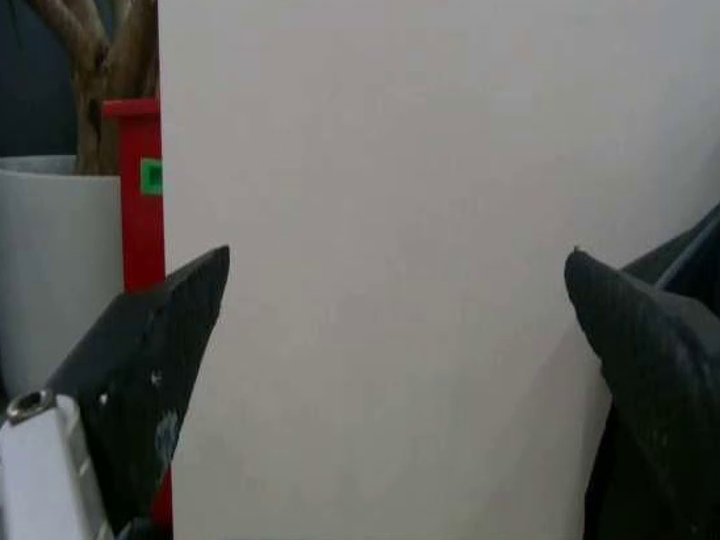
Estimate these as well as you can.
* **farther object (the point at (562, 365) | the point at (180, 497)):** point at (180, 497)
* **the point at (410, 126) camera distance (inches):** 16.7
* **lens-to-point at (350, 511) distance (inches):** 19.6
* **camera depth of the point at (530, 351) (inches):** 17.1
* **direct distance the point at (180, 497)–the point at (530, 351) (inches):** 17.3
* **the point at (284, 146) depth (inches):** 17.6
* **the point at (343, 361) depth value (inches):** 18.6
